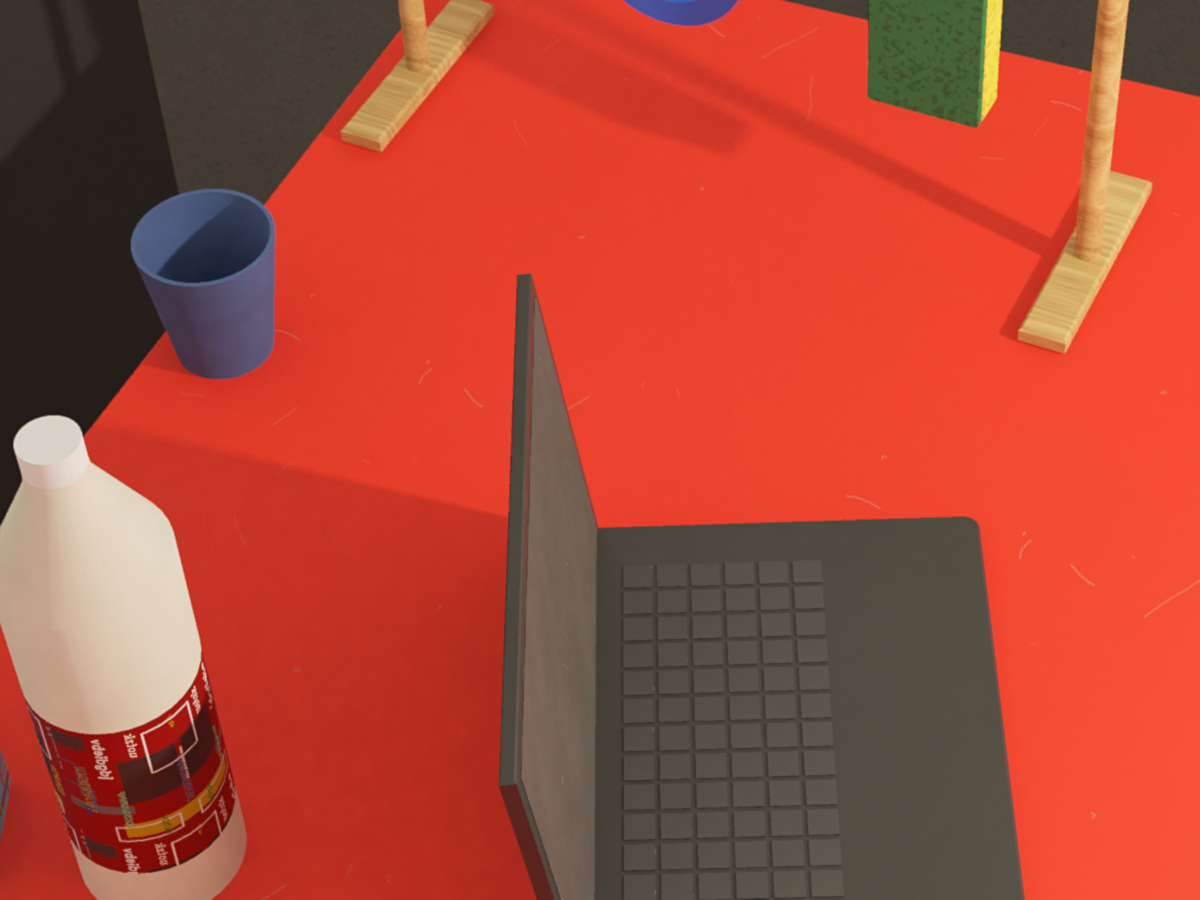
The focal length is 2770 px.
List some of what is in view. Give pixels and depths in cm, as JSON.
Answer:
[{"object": "bottle", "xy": [115, 677], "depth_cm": 128.7}, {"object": "laptop", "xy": [741, 694], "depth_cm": 149.2}]

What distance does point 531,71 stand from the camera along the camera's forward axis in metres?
1.89

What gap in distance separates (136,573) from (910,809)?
0.43 metres

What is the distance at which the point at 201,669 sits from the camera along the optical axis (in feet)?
4.41

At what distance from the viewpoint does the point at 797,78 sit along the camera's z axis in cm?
186.6

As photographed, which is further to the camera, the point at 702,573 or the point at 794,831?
the point at 702,573

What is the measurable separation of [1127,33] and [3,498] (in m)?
1.39

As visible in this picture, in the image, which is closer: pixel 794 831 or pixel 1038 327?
pixel 794 831

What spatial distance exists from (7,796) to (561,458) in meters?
0.35

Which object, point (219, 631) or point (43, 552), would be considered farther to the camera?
point (219, 631)

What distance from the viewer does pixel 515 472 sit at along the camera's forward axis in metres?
1.34

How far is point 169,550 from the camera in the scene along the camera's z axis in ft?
4.21

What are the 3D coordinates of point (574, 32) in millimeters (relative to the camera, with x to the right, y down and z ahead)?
(-18, -288, 1913)

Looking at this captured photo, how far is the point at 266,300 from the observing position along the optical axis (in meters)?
1.67

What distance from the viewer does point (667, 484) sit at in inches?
63.66

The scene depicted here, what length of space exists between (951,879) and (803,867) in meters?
0.07

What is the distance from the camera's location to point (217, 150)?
2942mm

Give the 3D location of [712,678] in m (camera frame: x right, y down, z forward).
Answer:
(0.061, 0.124, 1.499)
